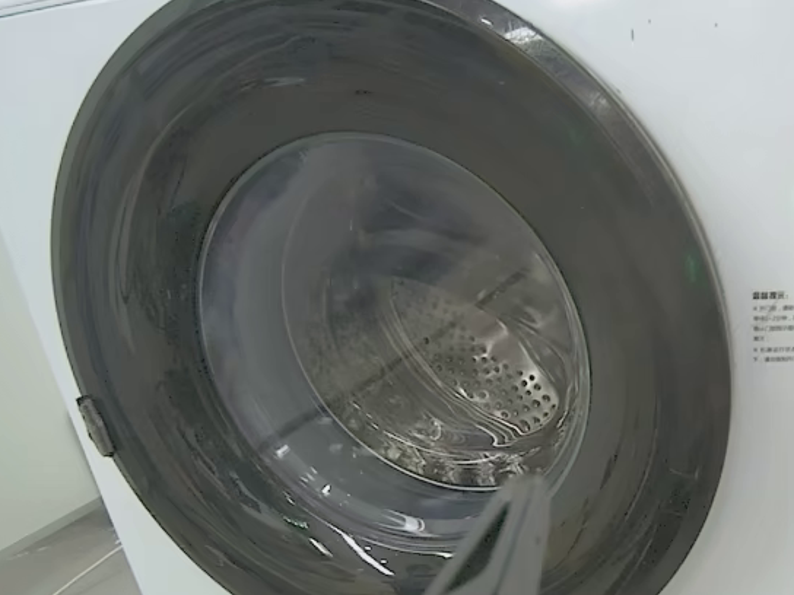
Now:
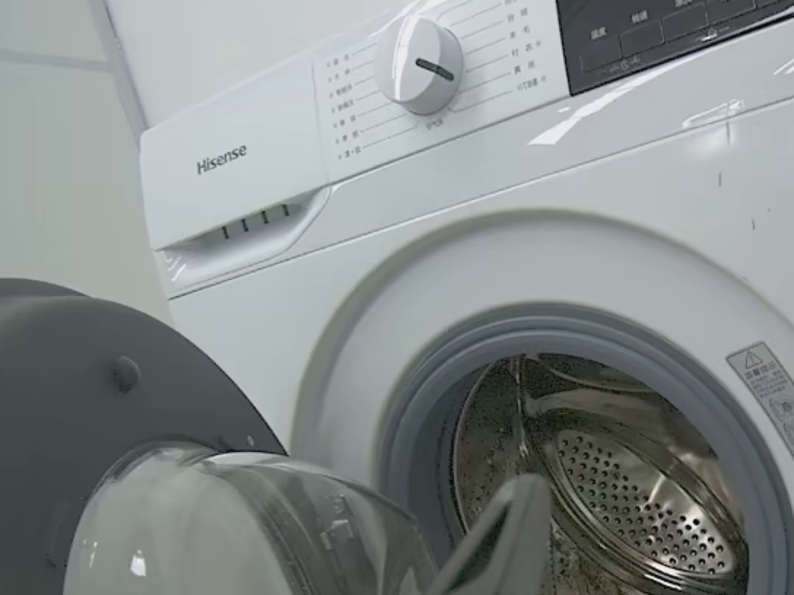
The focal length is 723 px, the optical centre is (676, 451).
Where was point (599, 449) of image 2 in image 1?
[436, 296]
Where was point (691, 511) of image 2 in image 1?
[528, 367]
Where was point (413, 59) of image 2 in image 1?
out of view
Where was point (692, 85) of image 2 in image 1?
out of view
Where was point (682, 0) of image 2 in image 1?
out of view
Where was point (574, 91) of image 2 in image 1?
out of view
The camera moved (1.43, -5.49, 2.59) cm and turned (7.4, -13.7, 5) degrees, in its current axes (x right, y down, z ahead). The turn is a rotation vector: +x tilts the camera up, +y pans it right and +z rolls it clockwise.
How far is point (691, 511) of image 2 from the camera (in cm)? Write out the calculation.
Match in image 1: (528, 367)
Lens distortion: small
With the camera's turn undone = (528, 367) rotated by (-7.4, 13.7, -5) degrees = (701, 467)
Disparity in y = 467 - 511 = -44 px
Pixels from centre = 467 - 451 = 16 px
Depth = (focal length * move down - pixels from centre * move ahead) / disparity = (723 * (-5.49) - 16 * 2.59) / (-44) = (-3969.27 - 41.44) / (-44) = -4010.71 / (-44) = 91.2 cm
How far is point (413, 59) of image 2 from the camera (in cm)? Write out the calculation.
Match in image 1: out of view, so can't triangulate
Depth by eye ~ 43.6 cm
